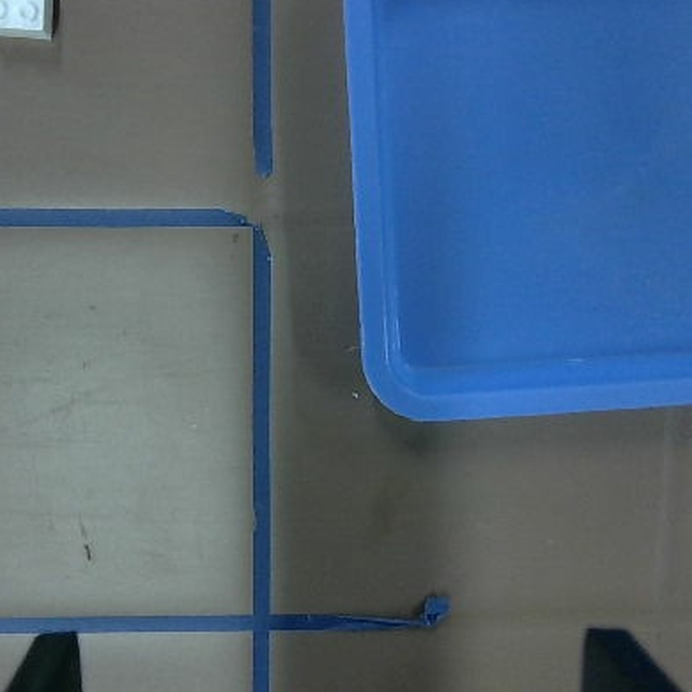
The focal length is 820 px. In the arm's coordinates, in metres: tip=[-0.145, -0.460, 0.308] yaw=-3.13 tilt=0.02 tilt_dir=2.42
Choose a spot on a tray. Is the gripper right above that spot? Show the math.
Tray: pixel (592, 110)
Going straight down, the gripper lands at: (285, 380)
Gap right in the picture ≈ 0.171 m
Gap up in the picture ≈ 0.149 m
Picture right, in the arm's axes = (cos(yaw), sin(yaw)) = (cos(-3.13), sin(-3.13)) = (-1.000, -0.012)
Picture up, in the arm's axes = (-sin(yaw), cos(yaw)) = (0.012, -1.000)
Move = gap right × picture right + gap up × picture up = 0.171 × (-1.000, -0.012) + 0.149 × (0.012, -1.000) = (-0.169, -0.151) m
Target = tip + move = (-0.145, -0.460) + (-0.169, -0.151) = (-0.314, -0.611) m
Distance to move = √((-0.169)² + (-0.151)²) = 0.227 m
Lined up (within 0.02 m)? 0.227 ≥ 0.02, so no
